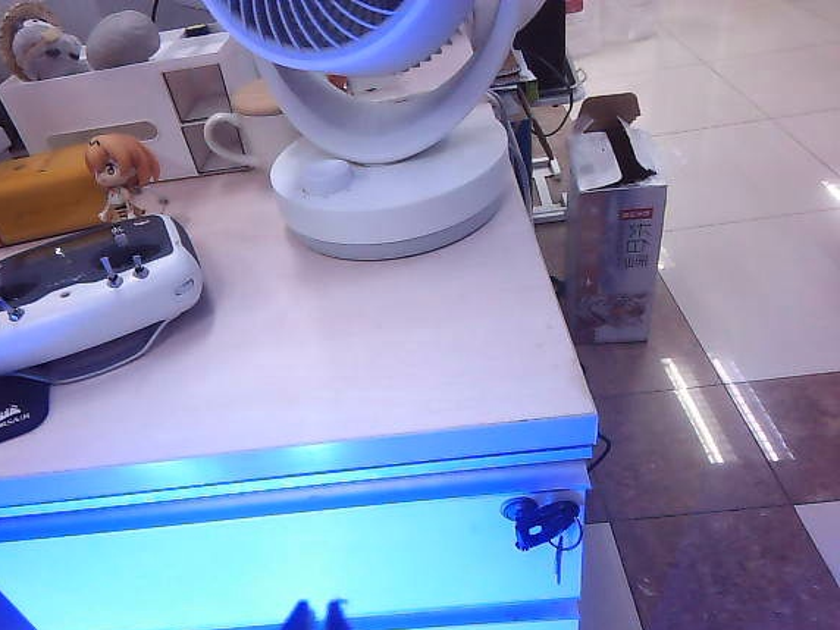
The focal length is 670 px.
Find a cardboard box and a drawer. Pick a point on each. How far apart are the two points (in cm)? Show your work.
Cardboard box: pixel (616, 182), depth ~ 133.1 cm
Drawer: pixel (439, 554), depth ~ 45.8 cm
Difference across the image ~ 63.8 cm
Depth difference = 133.1 - 45.8 = 87.3 cm
Straight-line distance = sqrt(difference across the image**2 + depth difference**2) = sqrt(63.8**2 + 87.3**2) = 108.1 cm
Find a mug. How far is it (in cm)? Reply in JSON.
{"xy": [268, 135], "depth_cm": 64.7}
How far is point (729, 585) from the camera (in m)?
1.07
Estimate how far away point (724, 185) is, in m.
2.02
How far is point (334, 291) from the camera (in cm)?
51.1
